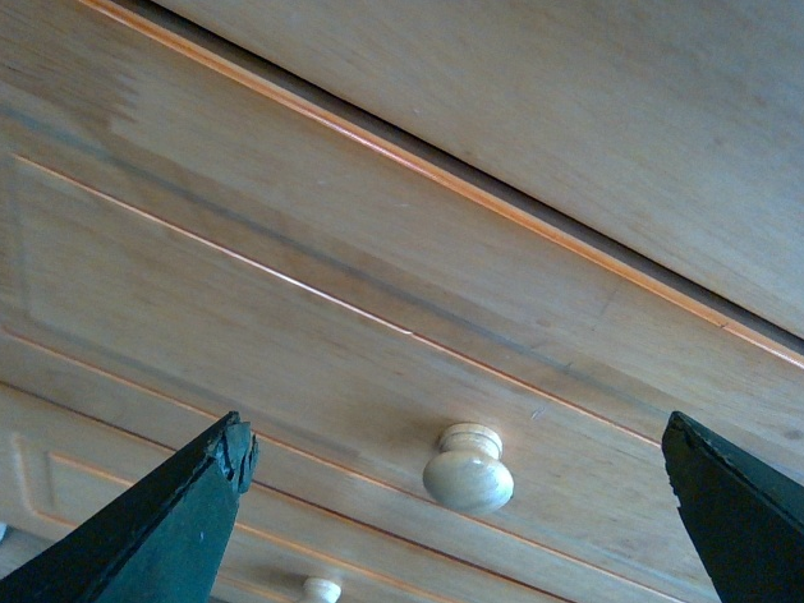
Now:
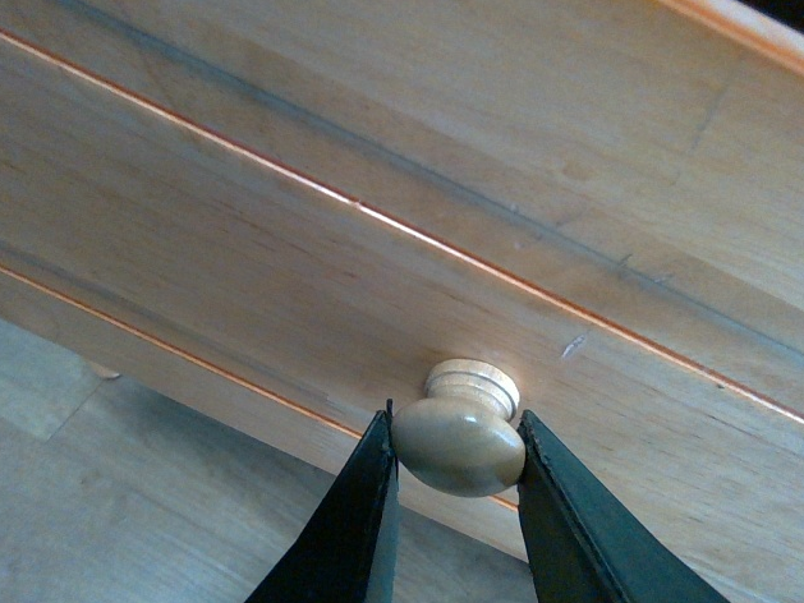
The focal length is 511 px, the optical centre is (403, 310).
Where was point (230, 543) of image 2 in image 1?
out of view
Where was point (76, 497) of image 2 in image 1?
out of view
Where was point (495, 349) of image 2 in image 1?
moved
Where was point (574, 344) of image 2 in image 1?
moved
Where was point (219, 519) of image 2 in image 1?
out of view
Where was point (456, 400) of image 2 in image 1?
moved
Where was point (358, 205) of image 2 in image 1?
moved
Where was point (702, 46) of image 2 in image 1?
moved
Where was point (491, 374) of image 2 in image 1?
moved
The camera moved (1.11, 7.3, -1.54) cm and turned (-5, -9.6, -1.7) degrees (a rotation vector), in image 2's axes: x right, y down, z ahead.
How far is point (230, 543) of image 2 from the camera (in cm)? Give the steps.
Match in image 1: out of view, so can't triangulate
Estimated depth ≈ 37.1 cm
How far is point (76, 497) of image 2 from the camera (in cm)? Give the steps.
Match in image 1: out of view, so can't triangulate
Estimated depth ≈ 35.9 cm
